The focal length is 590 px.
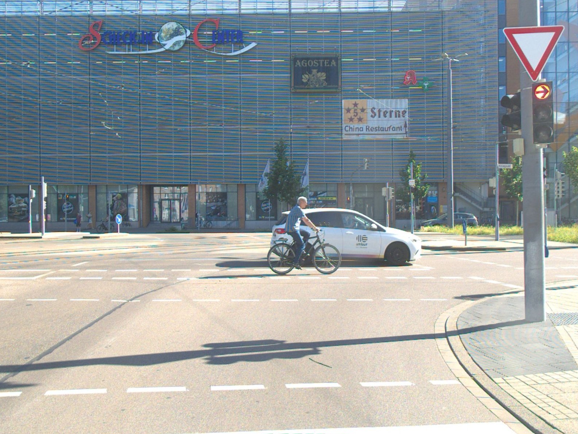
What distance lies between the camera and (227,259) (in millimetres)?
18109

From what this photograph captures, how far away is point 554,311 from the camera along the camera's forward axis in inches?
356

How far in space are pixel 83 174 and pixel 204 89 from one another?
1554cm

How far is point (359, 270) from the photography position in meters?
15.2

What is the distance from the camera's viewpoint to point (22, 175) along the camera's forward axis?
205 ft

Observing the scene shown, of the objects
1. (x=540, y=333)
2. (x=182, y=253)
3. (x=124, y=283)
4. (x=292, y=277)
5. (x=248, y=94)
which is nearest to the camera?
(x=540, y=333)

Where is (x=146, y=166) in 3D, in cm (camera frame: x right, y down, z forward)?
(-1516, -513, 6258)

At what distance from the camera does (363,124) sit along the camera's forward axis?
2469 inches

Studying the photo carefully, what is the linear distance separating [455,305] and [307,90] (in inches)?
2131

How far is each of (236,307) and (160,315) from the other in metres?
1.42

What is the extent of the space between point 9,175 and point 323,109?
3431cm

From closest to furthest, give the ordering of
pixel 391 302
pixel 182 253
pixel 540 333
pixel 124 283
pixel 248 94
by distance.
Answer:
pixel 540 333 < pixel 391 302 < pixel 124 283 < pixel 182 253 < pixel 248 94

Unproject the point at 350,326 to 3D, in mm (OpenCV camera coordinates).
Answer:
(856, 1452, 8267)

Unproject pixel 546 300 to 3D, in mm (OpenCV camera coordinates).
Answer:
(4416, 1371, 10258)

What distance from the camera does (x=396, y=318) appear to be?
350 inches

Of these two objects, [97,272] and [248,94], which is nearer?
[97,272]

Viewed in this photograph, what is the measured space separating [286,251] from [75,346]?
7.90 meters

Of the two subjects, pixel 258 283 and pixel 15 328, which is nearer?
pixel 15 328

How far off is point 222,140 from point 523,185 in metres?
30.3

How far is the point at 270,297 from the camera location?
10.6 metres

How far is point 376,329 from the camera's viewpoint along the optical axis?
7.94 metres

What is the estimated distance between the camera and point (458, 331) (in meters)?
7.97

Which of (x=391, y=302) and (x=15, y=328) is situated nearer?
(x=15, y=328)
